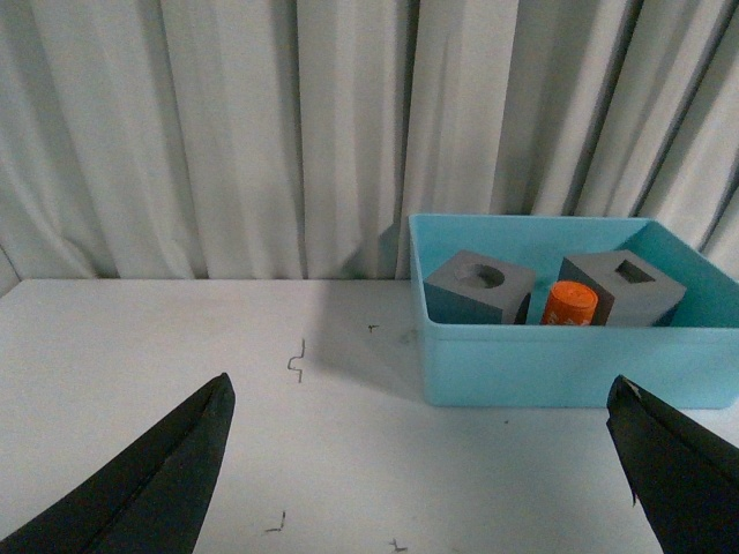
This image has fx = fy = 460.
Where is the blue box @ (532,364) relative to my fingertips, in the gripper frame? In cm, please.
The fingertips will meet the blue box @ (532,364) after a gripper-frame move of 13.5 centimeters right, 19.4 centimeters down and 23.7 centimeters forward.
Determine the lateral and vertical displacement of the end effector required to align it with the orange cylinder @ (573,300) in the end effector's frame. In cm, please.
In the end effector's frame, pointing the fingers straight at the orange cylinder @ (573,300) calls for a shift of 19.0 centimeters right and 16.8 centimeters down.
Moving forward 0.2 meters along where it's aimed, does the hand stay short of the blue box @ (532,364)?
Yes
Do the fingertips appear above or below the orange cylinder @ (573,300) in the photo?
The fingertips appear below the orange cylinder @ (573,300) in the photo.
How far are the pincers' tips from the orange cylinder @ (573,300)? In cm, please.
It's 39.4 centimeters.
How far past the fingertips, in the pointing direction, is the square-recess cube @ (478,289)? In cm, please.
Estimated 31.7 centimeters.
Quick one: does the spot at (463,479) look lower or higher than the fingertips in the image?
In the image, the spot at (463,479) appears lower than the fingertips.
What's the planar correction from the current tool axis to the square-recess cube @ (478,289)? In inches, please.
The sideways and vertical offset from the gripper's axis to the square-recess cube @ (478,289) is 4.0 inches right and 6.5 inches down.
